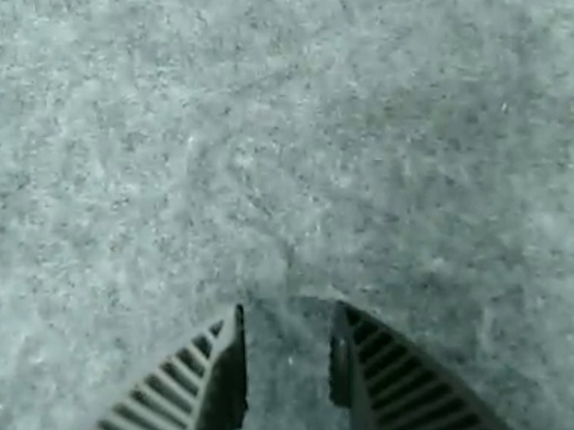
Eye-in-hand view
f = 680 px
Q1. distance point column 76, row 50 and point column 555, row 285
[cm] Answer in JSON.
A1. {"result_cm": 11.8}

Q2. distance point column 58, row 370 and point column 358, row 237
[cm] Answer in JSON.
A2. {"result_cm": 6.8}

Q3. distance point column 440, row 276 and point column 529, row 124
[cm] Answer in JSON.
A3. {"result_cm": 4.0}

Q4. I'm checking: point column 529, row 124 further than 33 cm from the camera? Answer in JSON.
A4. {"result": false}

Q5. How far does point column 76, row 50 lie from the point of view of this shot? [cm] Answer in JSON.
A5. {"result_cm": 15.7}

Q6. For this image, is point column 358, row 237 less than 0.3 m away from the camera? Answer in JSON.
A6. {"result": true}

